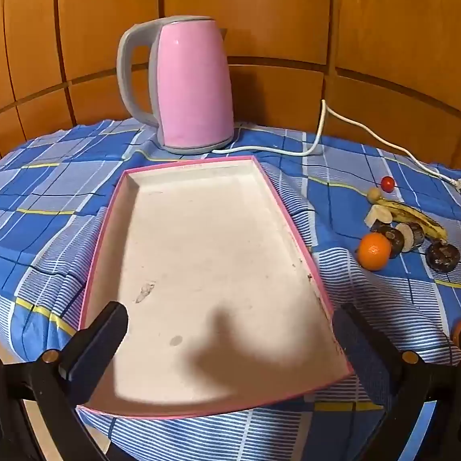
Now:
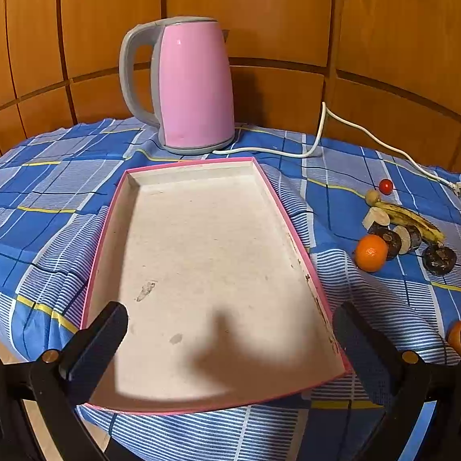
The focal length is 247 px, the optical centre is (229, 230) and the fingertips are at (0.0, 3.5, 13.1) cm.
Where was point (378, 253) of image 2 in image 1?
[381, 251]
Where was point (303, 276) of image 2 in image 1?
[305, 275]
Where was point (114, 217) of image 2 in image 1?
[113, 218]
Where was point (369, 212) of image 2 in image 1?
[371, 210]
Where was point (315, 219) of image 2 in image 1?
[316, 218]
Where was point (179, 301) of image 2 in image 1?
[178, 302]
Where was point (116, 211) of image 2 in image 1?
[115, 211]
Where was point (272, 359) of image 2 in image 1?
[273, 361]
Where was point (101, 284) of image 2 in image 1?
[100, 285]
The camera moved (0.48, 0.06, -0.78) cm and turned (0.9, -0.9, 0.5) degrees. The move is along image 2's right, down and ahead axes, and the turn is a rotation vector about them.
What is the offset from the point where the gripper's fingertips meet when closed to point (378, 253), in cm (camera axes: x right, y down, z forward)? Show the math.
In image 1: (381, 251)
Lens distortion: too large to triangulate
Depth ≈ 21.6 cm
Right of the camera ≈ 15.1 cm
Down from the camera ≈ 2.3 cm
From the fingertips = (right, down, depth) − fingertips = (15.1, 2.3, 21.6) − (0.0, 3.5, 13.1) = (15.1, -1.2, 8.5) cm
Between the fingers? no
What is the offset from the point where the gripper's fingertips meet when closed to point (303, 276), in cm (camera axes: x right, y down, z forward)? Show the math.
In image 1: (305, 275)
Lens distortion: small
Without the rotation = (305, 275) rotated by (-0.9, 0.9, -0.5) degrees = (310, 279)
Disparity in x = 310 − 303 = 7 px, too small to triangulate
Depth ≈ 21.0 cm
Right of the camera ≈ 6.6 cm
Down from the camera ≈ 4.1 cm
From the fingertips = (right, down, depth) − fingertips = (6.6, 4.1, 21.0) − (0.0, 3.5, 13.1) = (6.6, 0.6, 7.9) cm
Between the fingers? no
